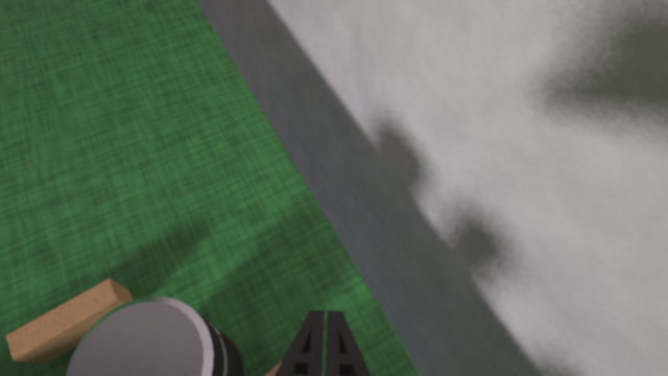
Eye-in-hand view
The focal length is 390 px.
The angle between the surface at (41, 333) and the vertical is 90°.
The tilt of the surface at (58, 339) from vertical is 1°.
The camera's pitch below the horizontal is 61°.
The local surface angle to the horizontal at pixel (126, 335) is 0°.
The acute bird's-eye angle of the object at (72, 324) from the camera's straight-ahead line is 51°.
